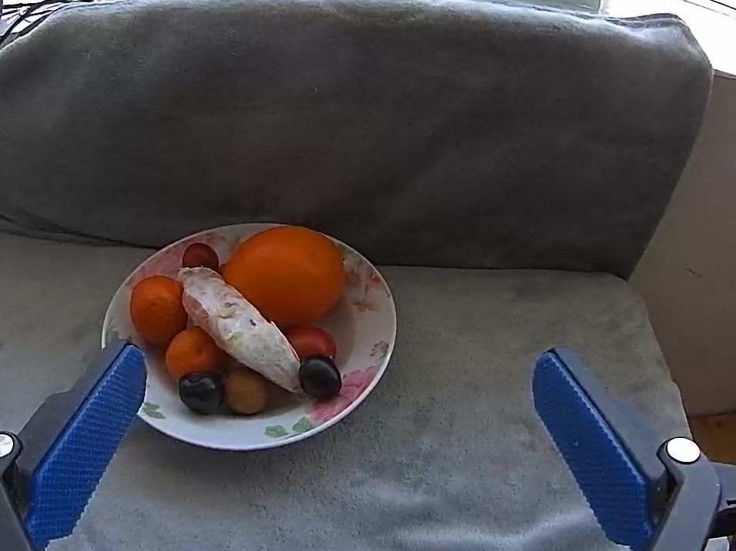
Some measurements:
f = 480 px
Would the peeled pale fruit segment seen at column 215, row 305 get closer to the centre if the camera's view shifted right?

no

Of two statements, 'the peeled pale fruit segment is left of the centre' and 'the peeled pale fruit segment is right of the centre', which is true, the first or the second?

the first

